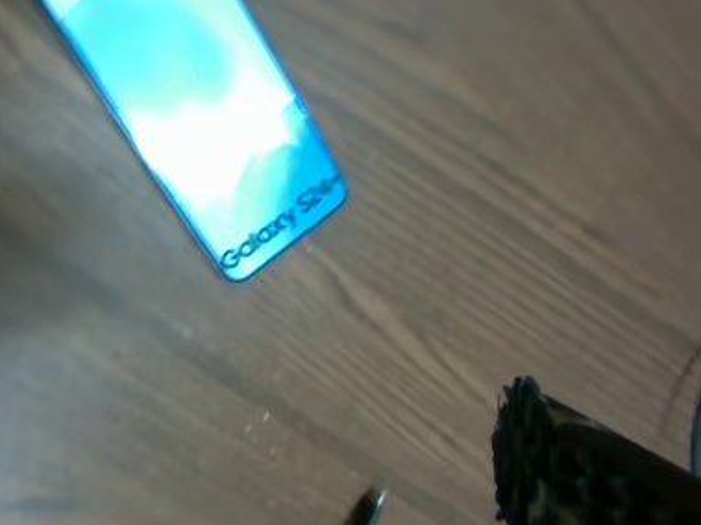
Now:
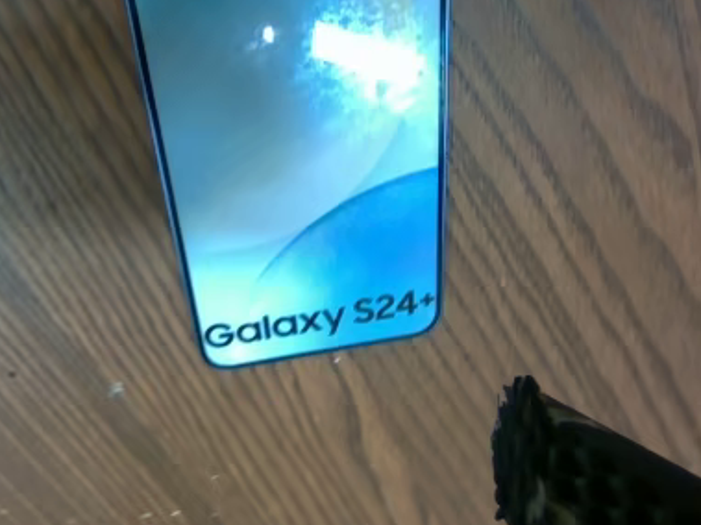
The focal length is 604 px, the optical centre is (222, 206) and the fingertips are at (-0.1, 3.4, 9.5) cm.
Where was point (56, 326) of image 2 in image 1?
[131, 306]
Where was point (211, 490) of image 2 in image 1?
[280, 387]
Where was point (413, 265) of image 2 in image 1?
[314, 162]
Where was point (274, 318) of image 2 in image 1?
[256, 232]
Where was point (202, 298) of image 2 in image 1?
[208, 236]
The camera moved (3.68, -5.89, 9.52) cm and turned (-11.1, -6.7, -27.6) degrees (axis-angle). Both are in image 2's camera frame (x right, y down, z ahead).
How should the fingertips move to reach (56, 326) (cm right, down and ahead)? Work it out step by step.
Match in image 1: (131, 306)
Lens distortion: small
Without the rotation = (131, 306) rotated by (11.1, 6.7, 27.6) degrees = (193, 156)
Disparity in y = 156 - 326 = -170 px
Pixels from centre = 156 - 206 = -50 px
Depth = (focal length · move down - pixels from centre · move ahead) / disparity = (604 · (-5.89) - (-50) · 9.52) / (-170) = (-3557.56 - (-476)) / (-170) = -3081.56 / (-170) = 18.1 cm
Right of the camera = (x - centre x) · depth / focal length = (56 - 222) · 18.1 / 604 = -5.0 cm
Down from the camera = (y - centre y) · depth / focal length = (326 - 206) · 18.1 / 604 = 3.6 cm
From the fingertips = (right, down, depth) - fingertips = (-5.0, 3.6, 18.1) - (-0.1, 3.4, 9.5) = (-4.9, 0.2, 8.6) cm
Between the fingers? no
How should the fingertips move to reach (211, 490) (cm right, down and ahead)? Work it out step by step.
Match in image 1: (280, 387)
Lens distortion: small
Without the rotation = (280, 387) rotated by (11.1, 6.7, 27.6) degrees = (285, 293)
Disparity in y = 293 - 490 = -197 px
Pixels from centre = 293 - 206 = 87 px
Depth = (focal length · move down - pixels from centre · move ahead) / disparity = (604 · (-5.89) - 87 · 9.52) / (-197) = (-3557.56 - 828.24) / (-197) = -4385.8 / (-197) = 22.3 cm
Right of the camera = (x - centre x) · depth / focal length = (211 - 222) · 22.3 / 604 = -0.4 cm
Down from the camera = (y - centre y) · depth / focal length = (490 - 206) · 22.3 / 604 = 10.5 cm
From the fingertips = (right, down, depth) - fingertips = (-0.4, 10.5, 22.3) - (-0.1, 3.4, 9.5) = (-0.3, 7.1, 12.8) cm
Between the fingers? no
